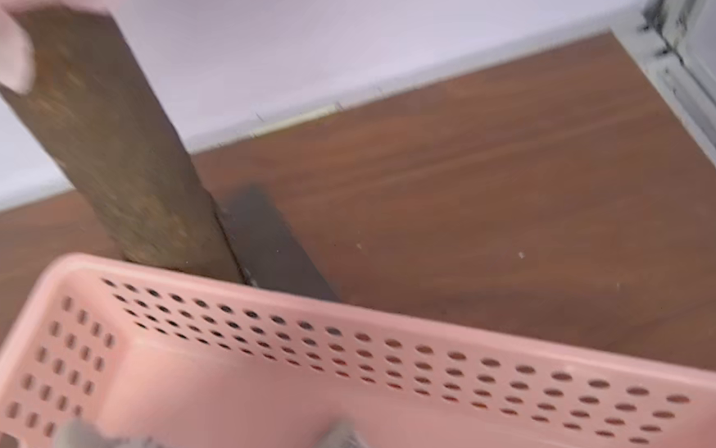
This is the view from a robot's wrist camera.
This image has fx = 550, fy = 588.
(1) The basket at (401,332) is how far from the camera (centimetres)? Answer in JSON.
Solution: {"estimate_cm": 25.2}
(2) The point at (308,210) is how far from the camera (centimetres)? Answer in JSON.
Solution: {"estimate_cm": 39.3}
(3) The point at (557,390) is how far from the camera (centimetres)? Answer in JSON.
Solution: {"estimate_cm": 26.1}
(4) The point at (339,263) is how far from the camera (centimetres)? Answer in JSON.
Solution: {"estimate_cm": 36.6}
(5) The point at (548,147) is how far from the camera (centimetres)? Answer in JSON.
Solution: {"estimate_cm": 40.8}
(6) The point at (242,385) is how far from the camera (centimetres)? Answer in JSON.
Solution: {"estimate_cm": 31.6}
